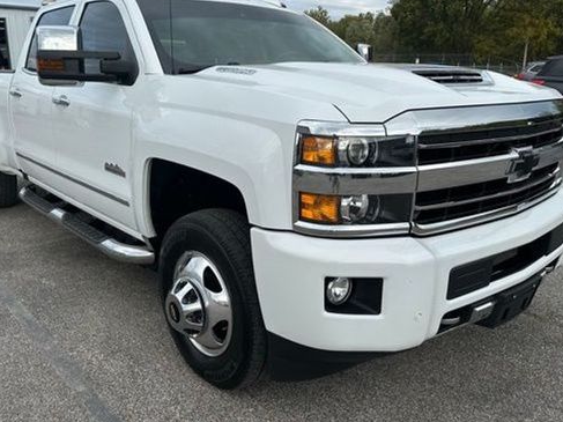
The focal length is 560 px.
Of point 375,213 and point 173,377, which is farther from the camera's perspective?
point 173,377

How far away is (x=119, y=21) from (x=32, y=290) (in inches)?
74.8

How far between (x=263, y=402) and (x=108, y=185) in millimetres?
1553

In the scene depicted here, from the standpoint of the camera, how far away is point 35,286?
3.90m

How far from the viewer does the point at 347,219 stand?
2034 mm

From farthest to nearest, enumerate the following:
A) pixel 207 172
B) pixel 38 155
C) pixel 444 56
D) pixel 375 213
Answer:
pixel 444 56 → pixel 38 155 → pixel 207 172 → pixel 375 213

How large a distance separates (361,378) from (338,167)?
1.33 meters

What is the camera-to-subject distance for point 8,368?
9.38 ft

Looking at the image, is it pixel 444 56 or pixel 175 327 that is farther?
pixel 444 56

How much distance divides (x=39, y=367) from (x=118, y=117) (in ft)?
4.49

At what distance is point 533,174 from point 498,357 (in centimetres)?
105

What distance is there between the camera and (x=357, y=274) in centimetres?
199

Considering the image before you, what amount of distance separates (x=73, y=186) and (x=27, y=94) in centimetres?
105

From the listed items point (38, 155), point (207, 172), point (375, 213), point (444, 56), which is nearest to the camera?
point (375, 213)

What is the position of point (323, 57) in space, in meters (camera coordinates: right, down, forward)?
(0.28, -1.03, 3.70)

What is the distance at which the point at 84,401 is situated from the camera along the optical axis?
8.57 feet

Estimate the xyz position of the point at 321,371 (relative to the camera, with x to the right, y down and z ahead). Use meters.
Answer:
(0.16, 0.64, 2.28)

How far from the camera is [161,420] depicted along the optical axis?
2497mm

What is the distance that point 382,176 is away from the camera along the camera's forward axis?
1998 millimetres

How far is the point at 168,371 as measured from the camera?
2871 mm

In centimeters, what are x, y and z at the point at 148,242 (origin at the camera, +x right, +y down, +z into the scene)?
(-74, 17, 313)

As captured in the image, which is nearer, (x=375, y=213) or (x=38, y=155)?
(x=375, y=213)

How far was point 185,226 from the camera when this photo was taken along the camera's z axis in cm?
259
